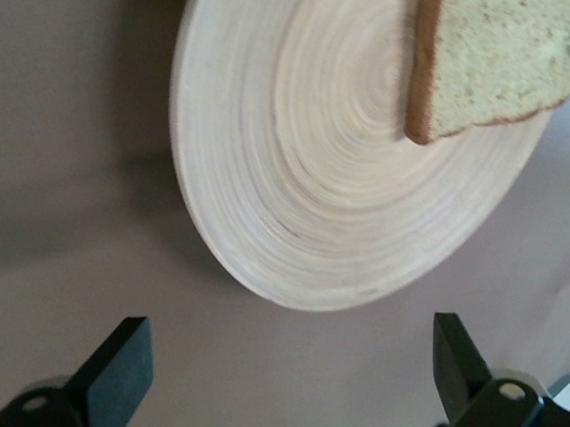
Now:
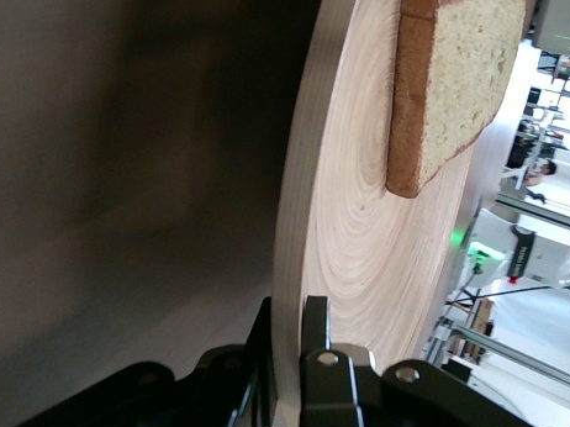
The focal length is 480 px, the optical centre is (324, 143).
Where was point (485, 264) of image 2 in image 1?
out of view
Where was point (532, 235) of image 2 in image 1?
out of view
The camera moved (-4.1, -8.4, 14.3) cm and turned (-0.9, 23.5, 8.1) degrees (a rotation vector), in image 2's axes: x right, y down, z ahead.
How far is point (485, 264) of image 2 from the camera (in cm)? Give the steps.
In image 1: out of view, so can't triangulate
Estimated depth ~ 112.5 cm
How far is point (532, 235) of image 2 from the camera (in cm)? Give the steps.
In image 1: out of view, so can't triangulate
Estimated depth ~ 113.9 cm
